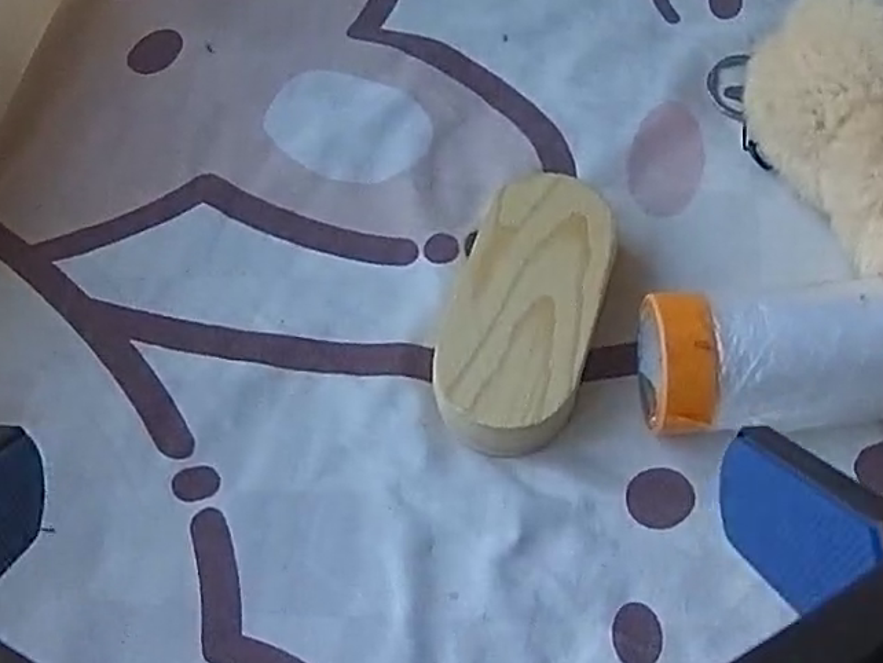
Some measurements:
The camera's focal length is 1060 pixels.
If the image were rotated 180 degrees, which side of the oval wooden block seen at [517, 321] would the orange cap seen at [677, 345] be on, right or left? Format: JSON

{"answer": "left"}

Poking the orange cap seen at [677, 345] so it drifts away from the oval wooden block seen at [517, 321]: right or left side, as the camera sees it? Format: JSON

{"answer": "left"}

